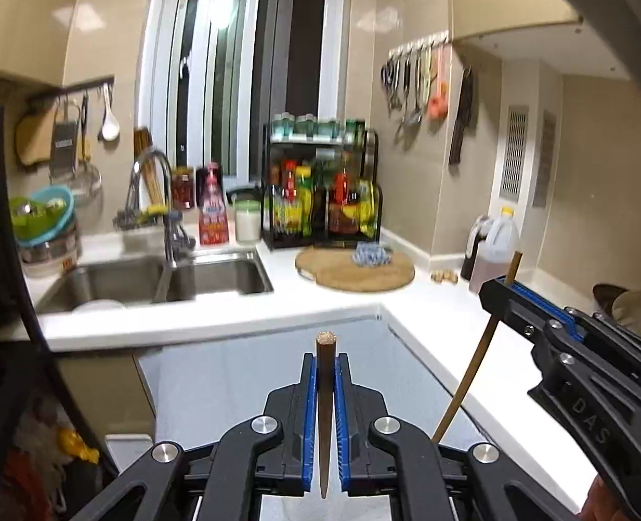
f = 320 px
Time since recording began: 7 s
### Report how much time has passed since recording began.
7 s

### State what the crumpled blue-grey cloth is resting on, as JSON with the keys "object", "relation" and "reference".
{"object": "crumpled blue-grey cloth", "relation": "on", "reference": "round wooden board"}

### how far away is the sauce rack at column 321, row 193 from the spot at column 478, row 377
31.9 in

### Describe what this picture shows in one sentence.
A kitchen corner with a white counter, a double metal sink, a black rack of bottles and hanging utensils, seen past black gripper jaws that hold a wooden stick in the foreground.

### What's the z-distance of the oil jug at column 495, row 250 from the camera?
29.6 in

